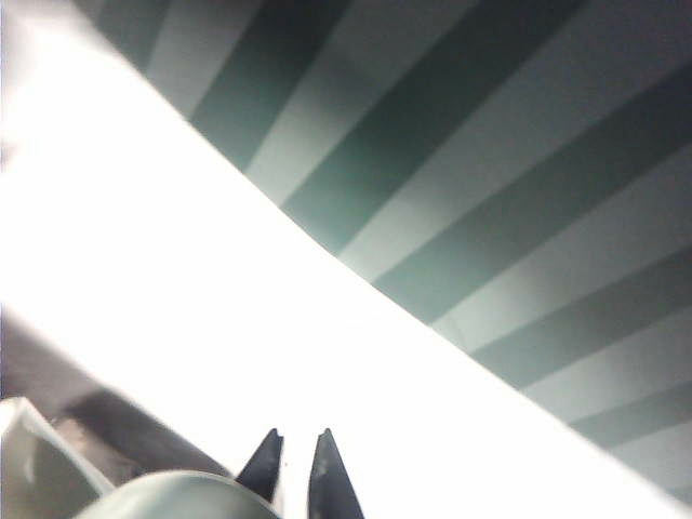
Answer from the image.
Question: the depth at the point at (550, 450), in cm?
Answer: 34.2 cm

Question: What distance is the point at (391, 383) from the camera at, in cm?
Answer: 34.9 cm

Question: Estimate depth: the point at (479, 270). I need it in cm.
Answer: 27.9 cm

Question: At what distance from the camera does the point at (604, 479) appear, in cm?
Answer: 34.0 cm

Question: The point at (12, 337) — depth, in cm?
Answer: 24.1 cm

Question: how far away is the point at (128, 163) from the camera in this shot
I need it in cm.
Answer: 31.2 cm

Question: Depth estimate for the point at (639, 333), please. I need it in cm.
Answer: 27.0 cm

